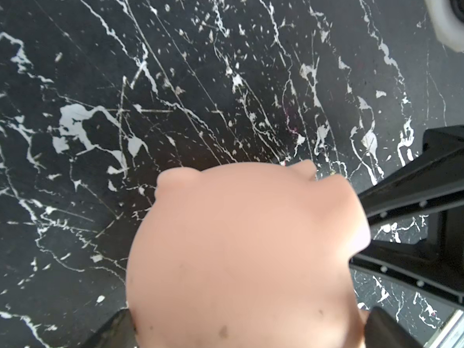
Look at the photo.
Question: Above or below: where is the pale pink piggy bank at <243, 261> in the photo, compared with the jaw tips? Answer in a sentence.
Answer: The pale pink piggy bank at <243, 261> appears above the jaw tips in the photo.

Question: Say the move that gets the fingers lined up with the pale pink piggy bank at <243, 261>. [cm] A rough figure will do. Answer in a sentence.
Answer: It needs 0 centimeters to the left and 3 centimeters up.

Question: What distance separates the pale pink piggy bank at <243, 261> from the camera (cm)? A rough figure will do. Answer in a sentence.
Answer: The depth is 8 centimeters.

